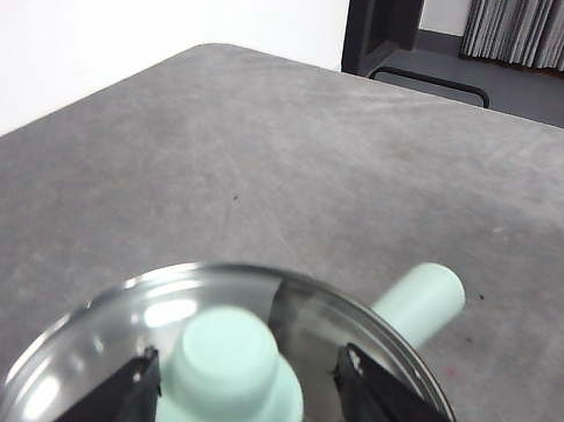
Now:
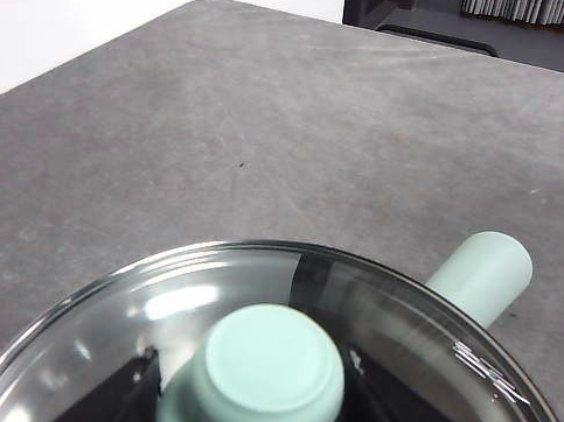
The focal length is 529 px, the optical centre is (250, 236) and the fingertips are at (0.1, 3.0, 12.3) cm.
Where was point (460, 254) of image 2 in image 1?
[403, 282]
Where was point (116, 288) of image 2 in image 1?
[121, 300]
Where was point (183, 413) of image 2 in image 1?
[171, 392]
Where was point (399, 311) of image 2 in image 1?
[346, 325]
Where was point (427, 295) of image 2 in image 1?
[365, 312]
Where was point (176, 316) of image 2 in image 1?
[169, 325]
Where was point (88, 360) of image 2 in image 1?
[98, 357]
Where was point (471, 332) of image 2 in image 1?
[395, 343]
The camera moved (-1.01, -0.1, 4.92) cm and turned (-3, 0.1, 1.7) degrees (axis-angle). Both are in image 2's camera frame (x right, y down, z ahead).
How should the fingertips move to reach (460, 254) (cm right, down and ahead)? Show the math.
Match in image 1: (403, 282)
Lens distortion: small
Corrected for the turn = (403, 282) rotated by (3, -0.1, -1.7) degrees = (402, 250)
Parallax in x = 402 - 460 = -58 px
Pixels from centre = 402 - 250 = 152 px
Depth = (focal length * move right - pixels from centre * move ahead) / parallax = (529 * (-1.01) - 152 * 4.92) / (-58) = (-534.29 - 747.84) / (-58) = -1282.13 / (-58) = 22.1 cm
Right of the camera = (x - centre x) * depth / focal length = (460 - 250) * 22.1 / 529 = 8.8 cm
Down from the camera = (y - centre y) * depth / focal length = (254 - 236) * 22.1 / 529 = 0.8 cm
Offset = (right, down, depth) - fingertips = (8.8, 0.8, 22.1) - (0.1, 3.0, 12.3) = (8.7, -2.2, 9.8) cm
Is that point where the fingertips would close? no
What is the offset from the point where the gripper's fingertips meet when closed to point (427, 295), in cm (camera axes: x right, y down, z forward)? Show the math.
Match in image 1: (365, 312)
Lens distortion: small
Corrected for the turn = (365, 312) rotated by (3, -0.1, -1.7) degrees = (365, 280)
Parallax in x = 365 - 427 = -62 px
Pixels from centre = 365 - 250 = 115 px
Depth = (focal length * move right - pixels from centre * move ahead) / parallax = (529 * (-1.01) - 115 * 4.92) / (-62) = (-534.29 - 565.8) / (-62) = -1100.09 / (-62) = 17.7 cm
Right of the camera = (x - centre x) * depth / focal length = (427 - 250) * 17.7 / 529 = 5.9 cm
Down from the camera = (y - centre y) * depth / focal length = (295 - 236) * 17.7 / 529 = 2.0 cm
Offset = (right, down, depth) - fingertips = (5.9, 2.0, 17.7) - (0.1, 3.0, 12.3) = (5.8, -1.0, 5.4) cm
Is that point where the fingertips would close? no
